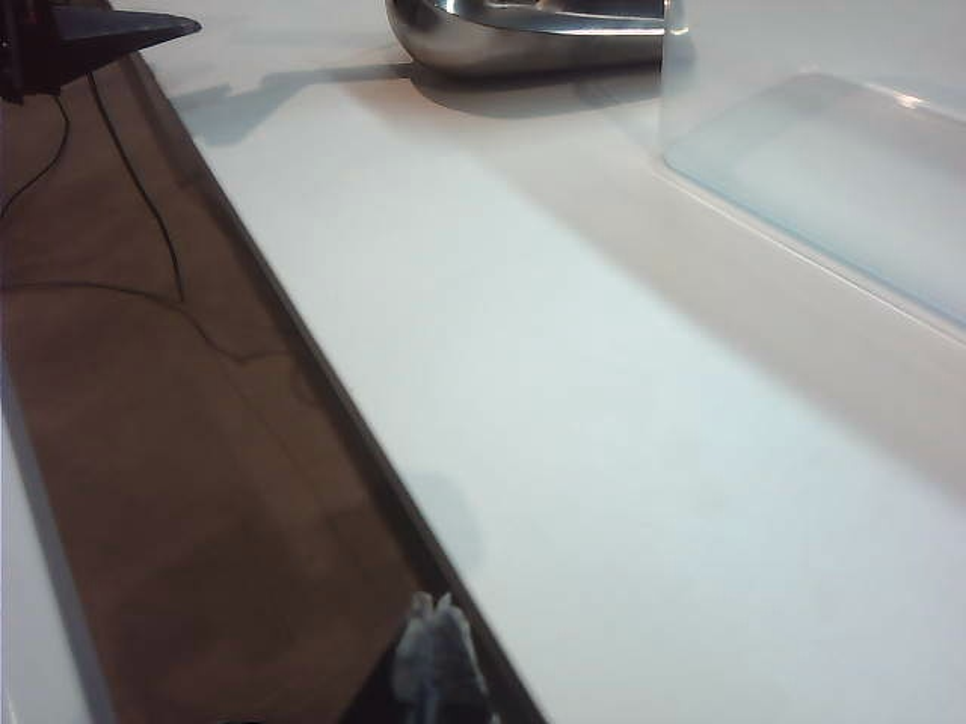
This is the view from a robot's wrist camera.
<question>How far away from the fingertips is the box at (846, 181), in millimetres? Format: JSON</question>
<answer>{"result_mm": 271}</answer>
<question>How far away from the fingertips is the scoop at (529, 38), in millimetres? Format: JSON</question>
<answer>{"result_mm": 313}</answer>
